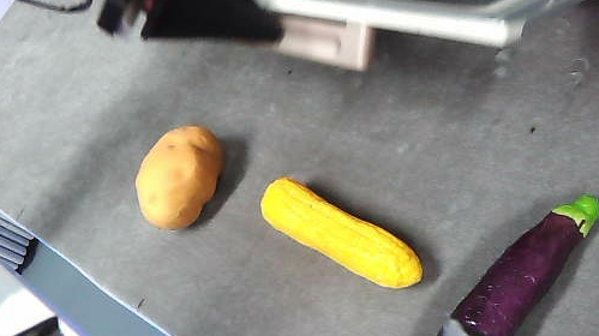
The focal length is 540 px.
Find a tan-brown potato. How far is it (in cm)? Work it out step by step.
Location: (179, 175)
Edge pixels: (150, 223), (207, 129)
Size in the image = sqrt((207 - 150)**2 + (223 - 129)**2) = 110 px
Real size ~ 9.2 cm
Distance from the camera = focal length * real size / size in the image = 540 * 9.2 / 110 = 45.2 cm
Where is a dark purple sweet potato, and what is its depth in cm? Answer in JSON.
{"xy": [503, 301], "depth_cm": 29.9}
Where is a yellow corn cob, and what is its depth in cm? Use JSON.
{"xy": [340, 232], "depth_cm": 36.1}
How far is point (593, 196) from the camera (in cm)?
32.9
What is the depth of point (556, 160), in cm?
34.8
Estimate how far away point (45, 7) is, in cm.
75.3
